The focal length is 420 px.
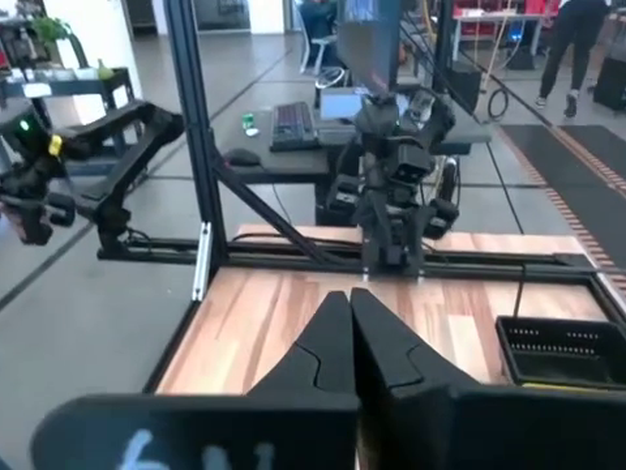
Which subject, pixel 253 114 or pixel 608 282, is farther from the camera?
pixel 253 114

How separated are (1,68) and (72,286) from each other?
1.71 metres

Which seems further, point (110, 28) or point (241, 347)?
point (110, 28)

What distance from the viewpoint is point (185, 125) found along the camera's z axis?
0.76m

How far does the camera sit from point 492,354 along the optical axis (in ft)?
2.24

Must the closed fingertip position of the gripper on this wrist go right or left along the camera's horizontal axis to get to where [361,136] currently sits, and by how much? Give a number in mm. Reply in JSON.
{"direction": "right", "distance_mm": 64}

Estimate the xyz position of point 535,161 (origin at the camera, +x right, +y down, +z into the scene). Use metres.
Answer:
(1.811, -0.601, 3.483)

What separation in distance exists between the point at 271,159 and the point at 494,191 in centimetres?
228.2

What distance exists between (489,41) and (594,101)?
53.26 inches

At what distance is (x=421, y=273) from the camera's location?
2.788ft

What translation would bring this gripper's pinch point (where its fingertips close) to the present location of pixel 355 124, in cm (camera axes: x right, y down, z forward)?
(5.5, -18.2, 52.1)

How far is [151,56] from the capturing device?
5.19 meters

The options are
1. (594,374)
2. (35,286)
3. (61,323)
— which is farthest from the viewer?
(35,286)

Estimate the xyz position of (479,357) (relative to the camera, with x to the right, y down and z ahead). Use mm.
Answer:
(264, 194, 677)

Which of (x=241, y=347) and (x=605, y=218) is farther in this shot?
(x=605, y=218)

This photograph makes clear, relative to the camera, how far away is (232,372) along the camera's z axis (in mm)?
662

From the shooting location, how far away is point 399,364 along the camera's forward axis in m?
0.07

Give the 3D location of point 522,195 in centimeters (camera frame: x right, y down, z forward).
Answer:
(145.9, -27.8, 298.2)

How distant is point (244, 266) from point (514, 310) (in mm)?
529

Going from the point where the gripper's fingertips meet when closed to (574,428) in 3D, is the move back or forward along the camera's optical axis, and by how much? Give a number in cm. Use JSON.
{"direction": "back", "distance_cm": 7.3}

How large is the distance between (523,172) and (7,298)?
11.687 feet

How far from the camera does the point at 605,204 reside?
283.8 centimetres

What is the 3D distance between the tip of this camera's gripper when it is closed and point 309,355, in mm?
41

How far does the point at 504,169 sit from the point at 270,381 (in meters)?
3.66

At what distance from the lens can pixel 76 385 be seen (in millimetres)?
1732

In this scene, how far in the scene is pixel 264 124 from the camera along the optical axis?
1515 mm

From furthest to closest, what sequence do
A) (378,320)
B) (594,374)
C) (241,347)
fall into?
(241,347) → (594,374) → (378,320)
